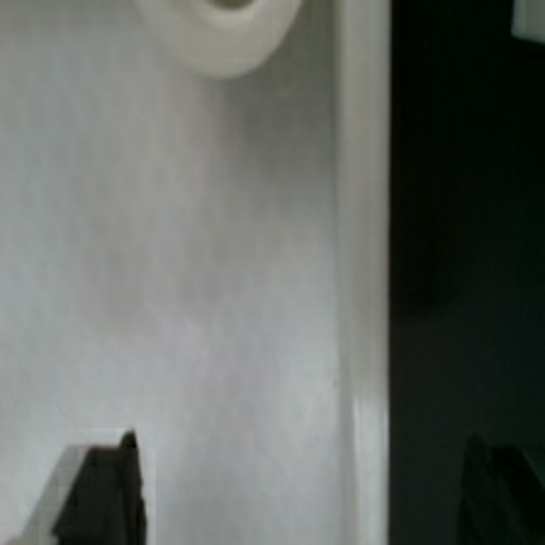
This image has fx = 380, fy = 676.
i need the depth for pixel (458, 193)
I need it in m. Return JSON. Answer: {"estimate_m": 0.101}
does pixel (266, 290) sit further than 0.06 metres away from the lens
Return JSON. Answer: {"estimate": true}
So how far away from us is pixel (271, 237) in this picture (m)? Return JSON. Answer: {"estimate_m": 0.107}
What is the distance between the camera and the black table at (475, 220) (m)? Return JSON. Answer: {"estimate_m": 0.102}
